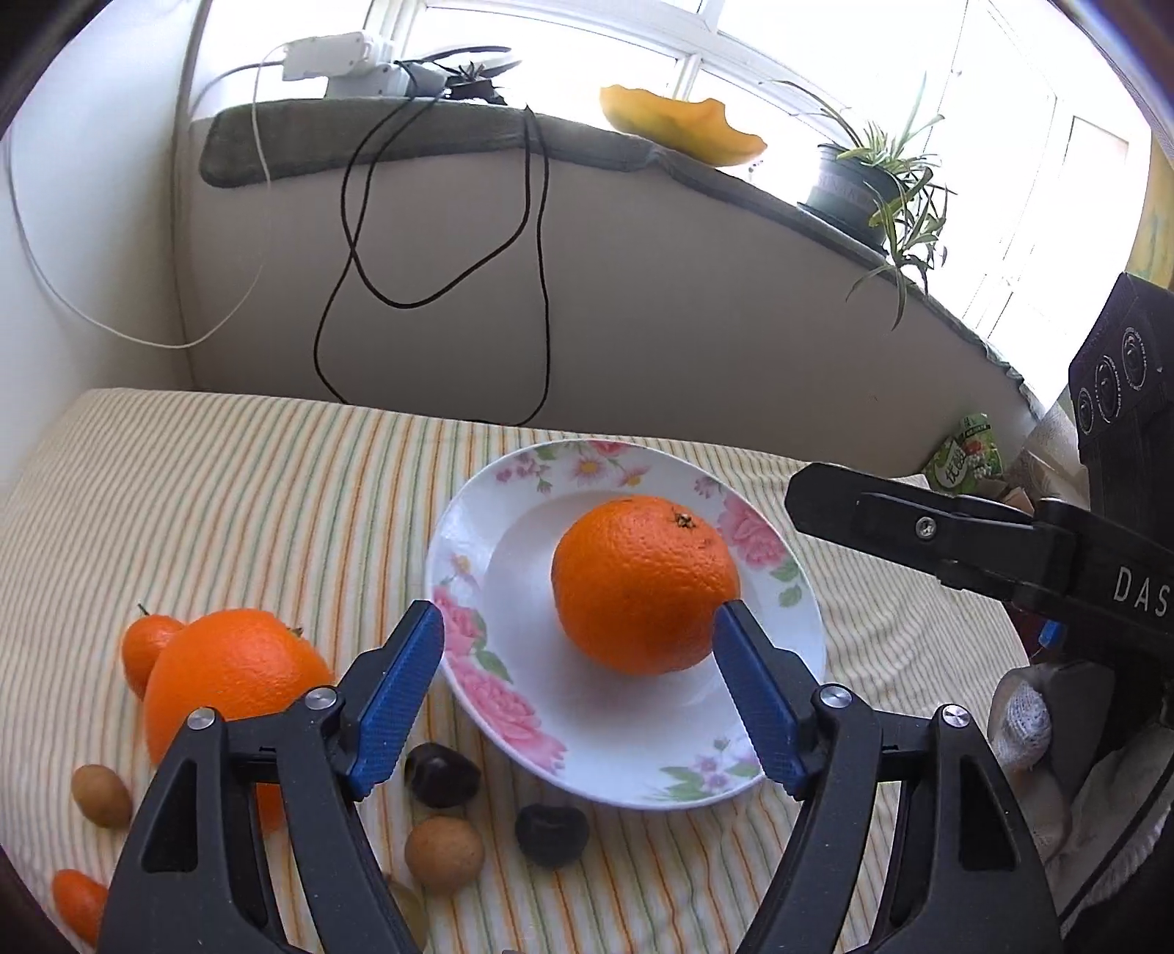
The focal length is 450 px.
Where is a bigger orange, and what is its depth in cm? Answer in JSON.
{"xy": [642, 574], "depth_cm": 13.6}
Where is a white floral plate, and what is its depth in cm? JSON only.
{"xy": [609, 737], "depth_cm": 14.3}
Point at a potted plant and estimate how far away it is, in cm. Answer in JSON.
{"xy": [882, 200], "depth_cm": 27.7}
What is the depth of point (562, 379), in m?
0.466
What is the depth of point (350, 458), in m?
0.215
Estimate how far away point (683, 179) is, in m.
0.326
